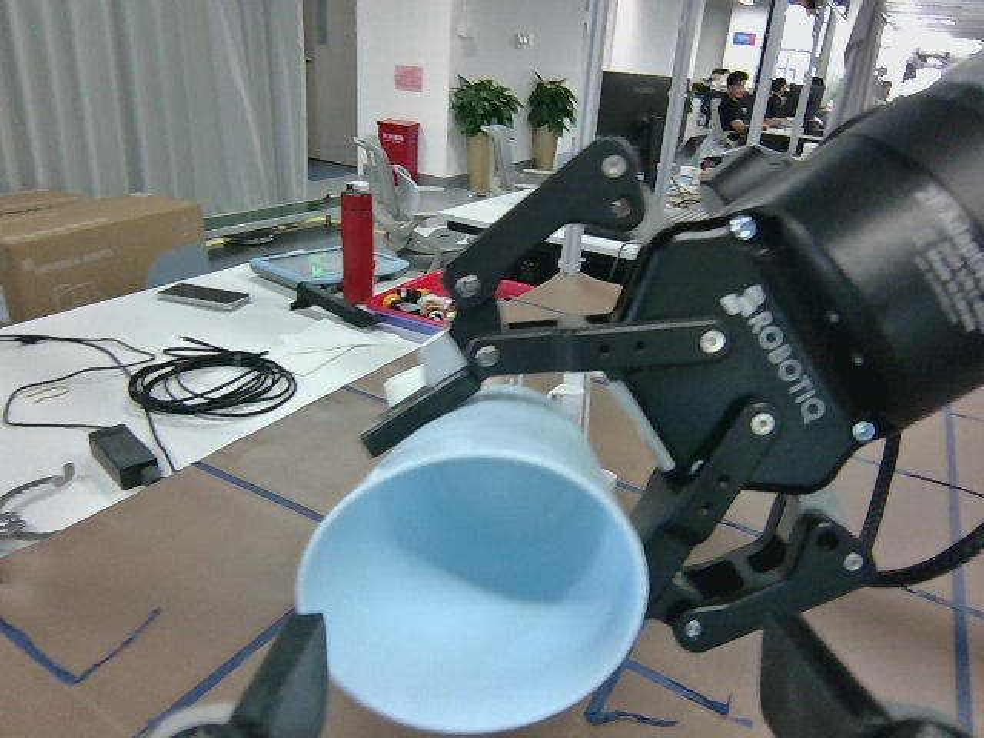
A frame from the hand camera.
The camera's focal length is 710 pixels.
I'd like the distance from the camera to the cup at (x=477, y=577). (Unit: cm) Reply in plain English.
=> Seen from the camera, the cup at (x=477, y=577) lies at a depth of 21.1 centimetres.
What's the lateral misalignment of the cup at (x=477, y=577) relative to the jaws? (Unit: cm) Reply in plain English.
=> The left/right gap between the gripper fingers and the cup at (x=477, y=577) measures 1.8 centimetres to the left.
